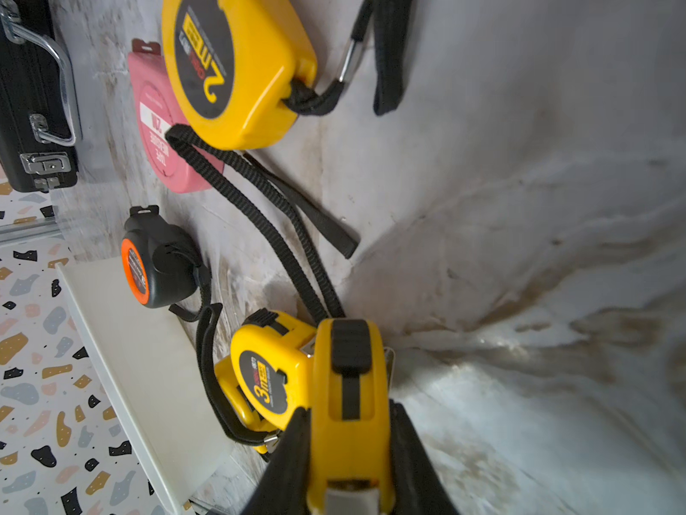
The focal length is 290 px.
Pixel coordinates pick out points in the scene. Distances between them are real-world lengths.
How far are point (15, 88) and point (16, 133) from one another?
0.165 ft

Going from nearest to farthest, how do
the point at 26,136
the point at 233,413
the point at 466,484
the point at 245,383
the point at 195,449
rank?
the point at 466,484 < the point at 245,383 < the point at 233,413 < the point at 195,449 < the point at 26,136

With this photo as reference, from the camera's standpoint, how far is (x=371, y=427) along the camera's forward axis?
75 millimetres

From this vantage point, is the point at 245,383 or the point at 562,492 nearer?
the point at 562,492

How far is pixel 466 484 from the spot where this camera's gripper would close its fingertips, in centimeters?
5.9

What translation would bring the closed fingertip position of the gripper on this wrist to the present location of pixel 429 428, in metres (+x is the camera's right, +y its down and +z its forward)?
(0.032, 0.014, 0.021)

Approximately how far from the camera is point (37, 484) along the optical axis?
59.7 cm

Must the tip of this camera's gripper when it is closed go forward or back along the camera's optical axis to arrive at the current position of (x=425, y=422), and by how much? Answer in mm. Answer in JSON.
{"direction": "forward", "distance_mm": 22}

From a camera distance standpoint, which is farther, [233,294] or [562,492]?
[233,294]

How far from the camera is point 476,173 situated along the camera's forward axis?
0.253 ft

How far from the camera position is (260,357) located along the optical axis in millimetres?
139

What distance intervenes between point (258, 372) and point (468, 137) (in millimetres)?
131

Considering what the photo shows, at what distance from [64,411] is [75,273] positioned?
0.629 m

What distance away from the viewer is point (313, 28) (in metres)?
0.097

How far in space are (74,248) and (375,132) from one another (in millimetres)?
835

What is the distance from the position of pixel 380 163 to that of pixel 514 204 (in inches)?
1.65

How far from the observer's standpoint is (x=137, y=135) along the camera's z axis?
225 mm

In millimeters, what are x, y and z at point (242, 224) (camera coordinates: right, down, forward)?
(-57, -17, 164)

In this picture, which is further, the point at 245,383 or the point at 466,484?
the point at 245,383

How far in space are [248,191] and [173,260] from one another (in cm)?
8.6

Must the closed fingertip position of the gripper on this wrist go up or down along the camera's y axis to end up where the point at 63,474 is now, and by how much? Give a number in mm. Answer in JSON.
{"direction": "down", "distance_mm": 372}

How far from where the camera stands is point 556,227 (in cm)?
6.9

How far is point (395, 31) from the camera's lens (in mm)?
74

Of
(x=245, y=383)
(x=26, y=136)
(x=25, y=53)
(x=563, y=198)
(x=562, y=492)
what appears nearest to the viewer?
(x=563, y=198)

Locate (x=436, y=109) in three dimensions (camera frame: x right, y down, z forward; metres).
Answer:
(0.026, -0.038, 0.079)

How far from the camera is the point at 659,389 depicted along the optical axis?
6.5 centimetres

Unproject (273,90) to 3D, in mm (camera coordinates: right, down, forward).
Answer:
(-21, -47, 88)
